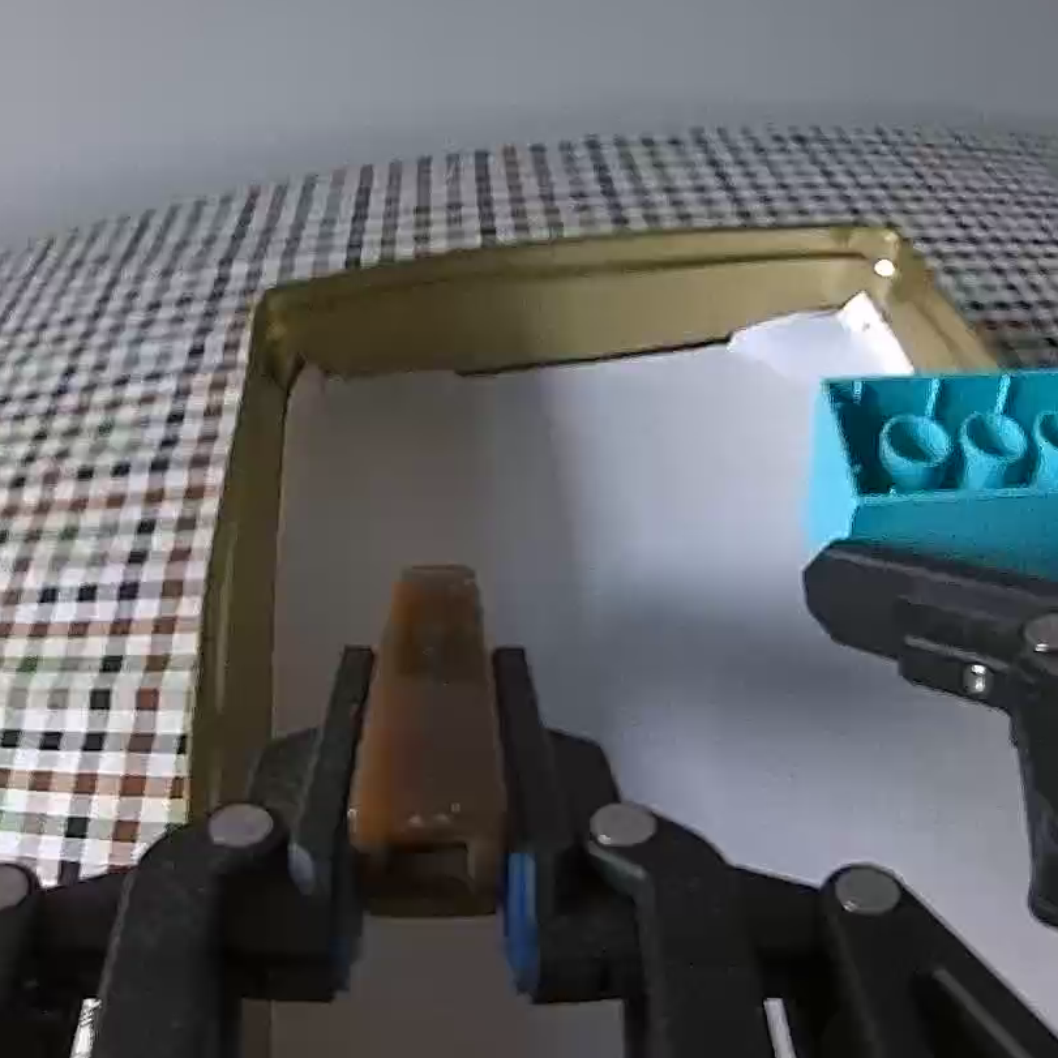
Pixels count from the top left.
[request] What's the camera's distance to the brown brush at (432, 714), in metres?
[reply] It's roughly 0.102 metres from the lens.
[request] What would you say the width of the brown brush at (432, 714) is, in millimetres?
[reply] Probably around 17 millimetres.
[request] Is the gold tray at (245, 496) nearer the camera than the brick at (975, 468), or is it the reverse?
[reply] The brick is in front.
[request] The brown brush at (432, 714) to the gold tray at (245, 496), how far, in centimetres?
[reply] About 10.2 centimetres.
